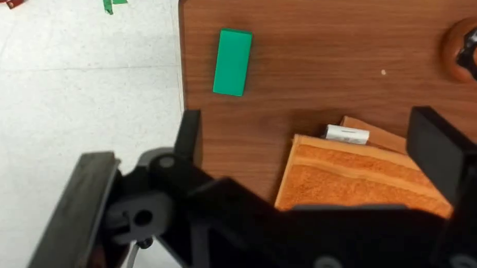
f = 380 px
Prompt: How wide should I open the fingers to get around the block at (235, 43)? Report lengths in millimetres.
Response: My estimate is 28mm.

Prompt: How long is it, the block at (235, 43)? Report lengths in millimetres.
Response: That's around 60mm.

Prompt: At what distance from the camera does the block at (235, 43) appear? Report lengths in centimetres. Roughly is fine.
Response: The camera is 34cm from the block at (235, 43).

